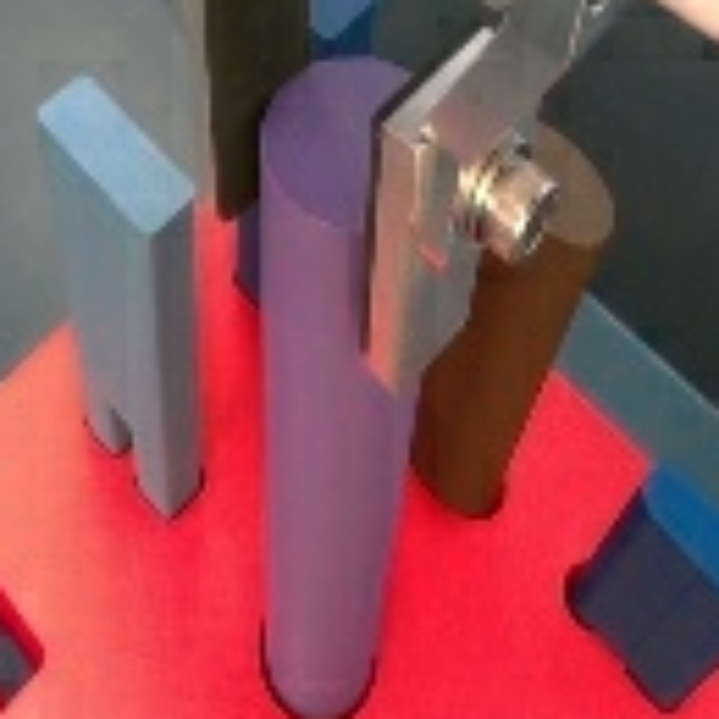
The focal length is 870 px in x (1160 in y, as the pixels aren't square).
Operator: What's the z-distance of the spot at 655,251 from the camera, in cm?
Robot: 36.9 centimeters
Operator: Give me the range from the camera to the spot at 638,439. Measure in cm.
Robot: 36.6 centimeters
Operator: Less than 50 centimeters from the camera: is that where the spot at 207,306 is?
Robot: yes
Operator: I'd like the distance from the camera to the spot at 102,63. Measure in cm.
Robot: 42.0 centimeters
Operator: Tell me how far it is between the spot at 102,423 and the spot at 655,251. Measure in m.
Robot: 0.233 meters
